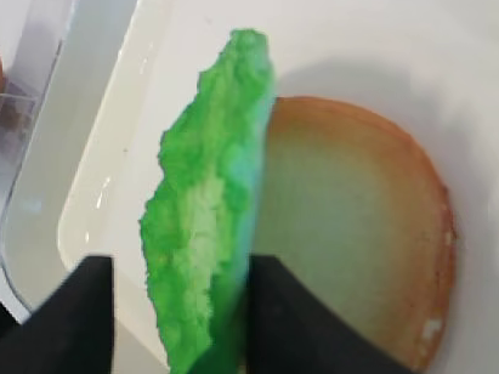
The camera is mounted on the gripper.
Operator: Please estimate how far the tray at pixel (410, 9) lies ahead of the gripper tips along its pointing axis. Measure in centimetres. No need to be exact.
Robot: 8 cm
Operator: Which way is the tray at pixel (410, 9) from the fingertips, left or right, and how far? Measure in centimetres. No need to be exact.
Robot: Right 7 cm
